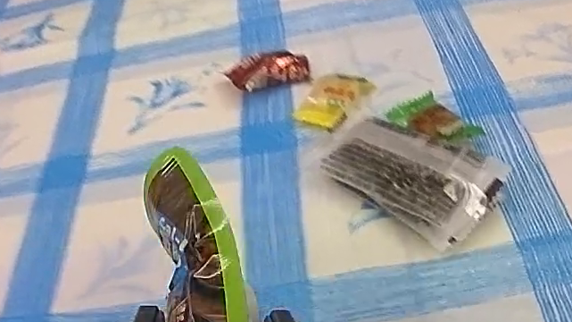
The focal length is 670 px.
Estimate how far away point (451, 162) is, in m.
0.275
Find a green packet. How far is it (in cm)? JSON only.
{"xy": [434, 119], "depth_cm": 30.9}
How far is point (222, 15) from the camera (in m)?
0.455
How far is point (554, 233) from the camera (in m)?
0.258
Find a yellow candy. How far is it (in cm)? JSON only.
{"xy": [332, 99], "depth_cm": 34.7}
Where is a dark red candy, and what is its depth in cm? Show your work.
Position in the image: (268, 69)
Edge pixels: (226, 78), (308, 62)
Span in the image = √((308 − 226)² + (78 − 62)²) = 84 px
Real span ≈ 4.9 cm
Depth = focal length × real span / span in the image = 670 × 4.9 / 84 = 39.1 cm
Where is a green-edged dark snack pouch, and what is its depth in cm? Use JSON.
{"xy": [206, 253], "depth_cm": 15.1}
